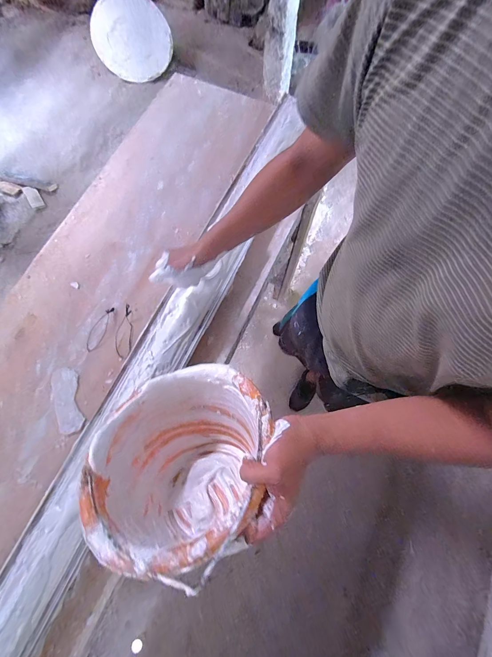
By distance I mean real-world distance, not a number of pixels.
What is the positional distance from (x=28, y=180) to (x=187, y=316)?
2.00 meters

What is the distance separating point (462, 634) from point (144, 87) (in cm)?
363.7

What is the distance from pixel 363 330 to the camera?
368 millimetres

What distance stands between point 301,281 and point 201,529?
1.36m

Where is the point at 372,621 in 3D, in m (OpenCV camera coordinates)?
(0.565, 1.302, 1.215)

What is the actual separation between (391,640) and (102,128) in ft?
11.02

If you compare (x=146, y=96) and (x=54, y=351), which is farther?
(x=146, y=96)

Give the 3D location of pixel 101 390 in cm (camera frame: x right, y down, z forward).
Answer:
(-34.9, 15.0, 65.9)

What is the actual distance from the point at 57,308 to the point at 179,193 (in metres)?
0.47

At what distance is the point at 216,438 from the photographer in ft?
1.66

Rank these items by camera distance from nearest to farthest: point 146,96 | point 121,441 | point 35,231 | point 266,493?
point 266,493
point 121,441
point 35,231
point 146,96

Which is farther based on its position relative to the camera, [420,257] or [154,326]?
[154,326]

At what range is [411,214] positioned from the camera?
23.5 centimetres

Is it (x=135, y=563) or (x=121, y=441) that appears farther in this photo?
(x=121, y=441)

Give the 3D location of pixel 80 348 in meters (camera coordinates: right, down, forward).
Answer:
(-0.416, 0.051, 0.684)

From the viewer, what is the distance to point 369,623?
1.21 m

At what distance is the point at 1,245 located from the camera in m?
1.69

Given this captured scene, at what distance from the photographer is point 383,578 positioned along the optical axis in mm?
1252

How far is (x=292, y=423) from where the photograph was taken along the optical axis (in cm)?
33.4

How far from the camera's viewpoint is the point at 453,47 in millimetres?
169

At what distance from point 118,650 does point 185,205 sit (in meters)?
1.79

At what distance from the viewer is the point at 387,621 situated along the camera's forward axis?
3.915 feet

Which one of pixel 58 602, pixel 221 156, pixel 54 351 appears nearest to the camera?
pixel 58 602
